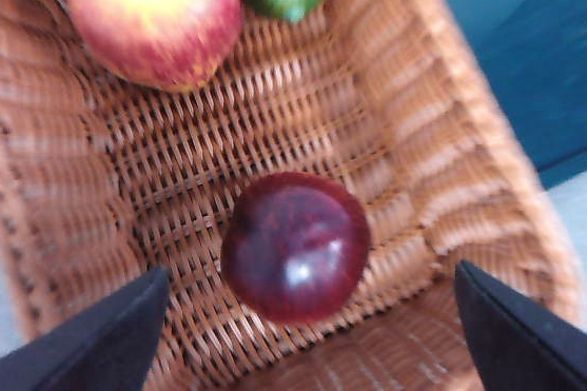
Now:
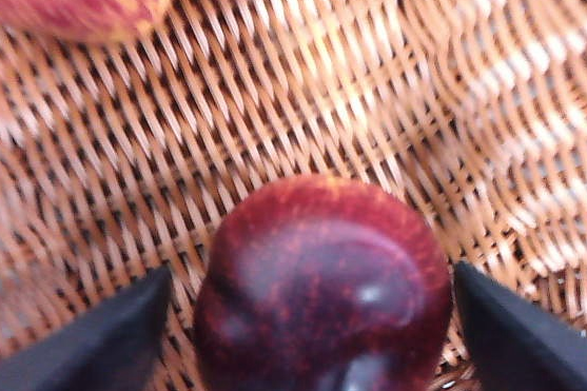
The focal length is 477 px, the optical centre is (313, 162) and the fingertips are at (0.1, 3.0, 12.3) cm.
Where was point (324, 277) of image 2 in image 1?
[297, 210]
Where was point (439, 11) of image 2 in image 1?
[377, 85]
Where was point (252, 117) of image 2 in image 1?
[259, 142]
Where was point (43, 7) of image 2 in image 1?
[156, 69]
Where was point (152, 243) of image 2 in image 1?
[190, 219]
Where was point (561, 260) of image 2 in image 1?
[454, 242]
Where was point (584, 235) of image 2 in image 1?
[464, 223]
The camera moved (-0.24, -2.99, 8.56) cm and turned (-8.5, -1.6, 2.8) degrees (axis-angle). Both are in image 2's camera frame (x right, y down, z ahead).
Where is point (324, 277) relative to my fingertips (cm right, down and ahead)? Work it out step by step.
Match in image 1: (297, 210)
Lens distortion: small
Corrected for the turn = (297, 210) rotated by (8.5, 1.6, -2.8) degrees = (311, 139)
Parallax in y = 139 − 277 = -138 px
Pixels from centre = 139 − 162 = -23 px
Depth = (focal length × move down − pixels from centre × move ahead) / parallax = (477 × (-2.99) − (-23) × 8.56) / (-138) = (-1426.23 − (-196.88)) / (-138) = -1229.35 / (-138) = 8.9 cm
Right of the camera = (x − centre x) × depth / focal length = (324 − 313) × 8.9 / 477 = 0.2 cm
Down from the camera = (y − centre y) × depth / focal length = (277 − 162) × 8.9 / 477 = 2.1 cm
Offset = (right, down, depth) − fingertips = (0.2, 2.1, 8.9) − (0.1, 3.0, 12.3) = (0.1, -0.9, -3.4) cm
If I closed now, would that point be between the fingertips? no
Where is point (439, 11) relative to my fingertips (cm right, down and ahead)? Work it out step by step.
Match in image 1: (377, 85)
Lens distortion: small
Corrected for the turn = (377, 85) rotated by (8.5, 1.6, -2.8) degrees = (387, 6)
Parallax in x = 387 − 439 = -52 px
Pixels from centre = 387 − 313 = 74 px
Depth = (focal length × move right − pixels from centre × move ahead) / parallax = (477 × (-0.24) − 74 × 8.56) / (-52) = (-114.48 − 633.44) / (-52) = -747.92 / (-52) = 14.4 cm
Right of the camera = (x − centre x) × depth / focal length = (439 − 313) × 14.4 / 477 = 3.8 cm
Down from the camera = (y − centre y) × depth / focal length = (11 − 162) × 14.4 / 477 = -4.6 cm
Offset = (right, down, depth) − fingertips = (3.8, -4.6, 14.4) − (0.1, 3.0, 12.3) = (3.7, -7.6, 2.1) cm
If I closed now, would that point be between the fingertips? no
